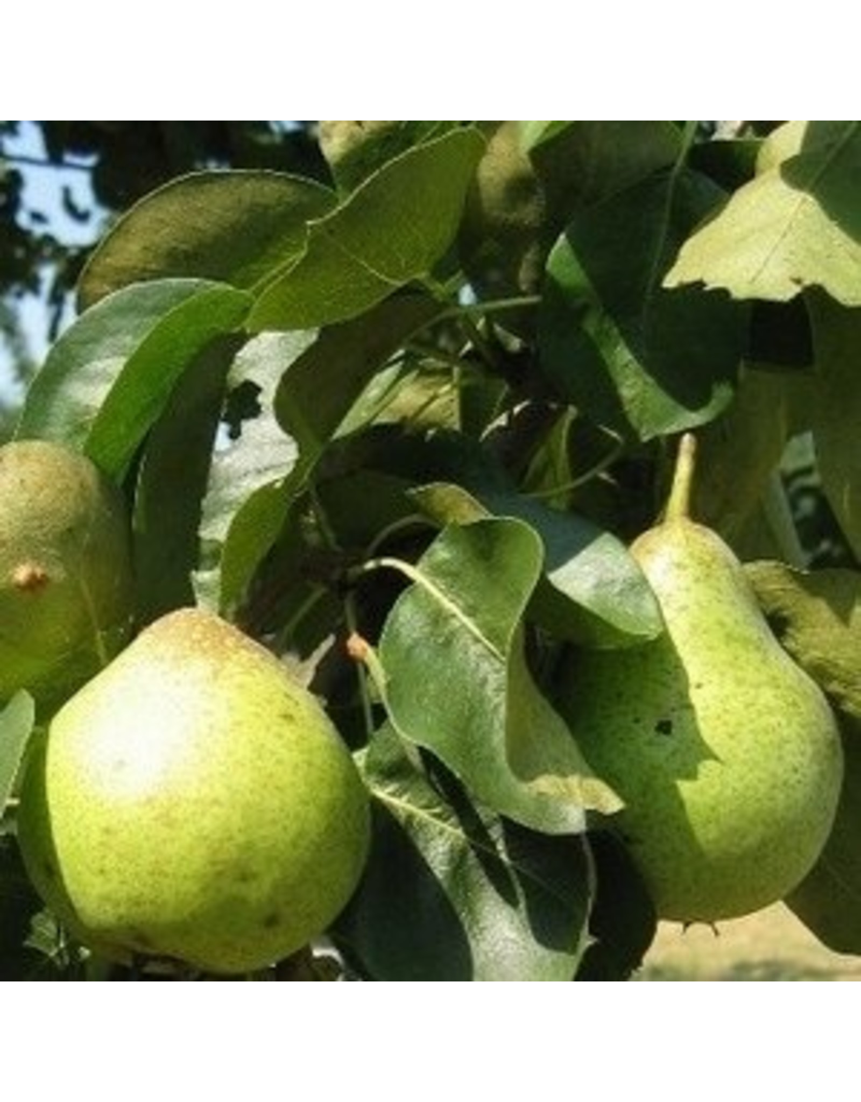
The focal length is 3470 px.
Question: How far into the scene is the surface at <382, 235>, counting from the camera, in m?
Answer: Roughly 0.798 m from the viewpoint.

Question: How far is the surface at <382, 235> to the shaded leaf at <483, 678>, in m?
Answer: It comes to 0.105 m.

Question: How far into the scene is the shaded leaf at <483, 678>, counting from the camera, in m?
Answer: The shaded leaf at <483, 678> sits about 0.783 m away.

Question: I'd like the distance from the camera to the green pear at <708, 733>. (Unit: m)
Answer: About 0.805 m.

